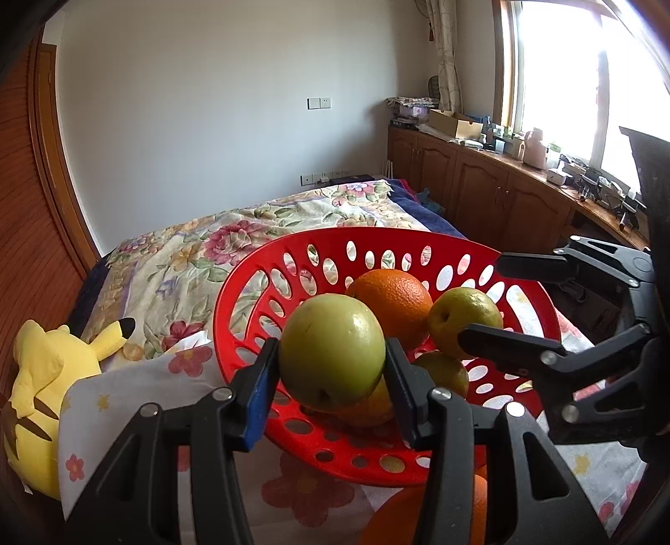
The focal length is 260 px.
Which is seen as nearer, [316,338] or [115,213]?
[316,338]

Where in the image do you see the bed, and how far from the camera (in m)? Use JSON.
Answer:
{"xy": [200, 255], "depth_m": 0.845}

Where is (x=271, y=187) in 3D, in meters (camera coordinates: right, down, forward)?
(-0.477, -0.637, 1.824)

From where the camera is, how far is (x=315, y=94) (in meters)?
1.508

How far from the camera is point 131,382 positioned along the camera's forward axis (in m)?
0.199

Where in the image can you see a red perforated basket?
(234, 318)

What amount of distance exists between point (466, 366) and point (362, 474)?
0.144 meters

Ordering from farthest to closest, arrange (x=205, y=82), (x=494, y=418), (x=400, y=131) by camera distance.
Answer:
1. (x=400, y=131)
2. (x=205, y=82)
3. (x=494, y=418)

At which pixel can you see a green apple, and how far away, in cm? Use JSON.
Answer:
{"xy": [332, 356], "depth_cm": 9.1}

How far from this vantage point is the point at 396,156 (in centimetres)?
189.1

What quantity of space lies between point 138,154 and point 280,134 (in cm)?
103.0

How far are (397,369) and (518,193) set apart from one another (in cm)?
135.2

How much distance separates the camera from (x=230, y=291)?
0.555 ft

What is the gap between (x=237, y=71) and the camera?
1.210 metres

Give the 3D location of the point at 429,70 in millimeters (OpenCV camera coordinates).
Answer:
(806, -1729, 1589)

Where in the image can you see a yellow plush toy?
(36, 378)

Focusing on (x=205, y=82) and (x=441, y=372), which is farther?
(x=205, y=82)

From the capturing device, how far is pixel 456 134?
127.9 cm

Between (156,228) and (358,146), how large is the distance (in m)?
1.695

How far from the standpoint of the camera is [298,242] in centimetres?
23.6

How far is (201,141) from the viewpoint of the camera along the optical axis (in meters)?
1.411
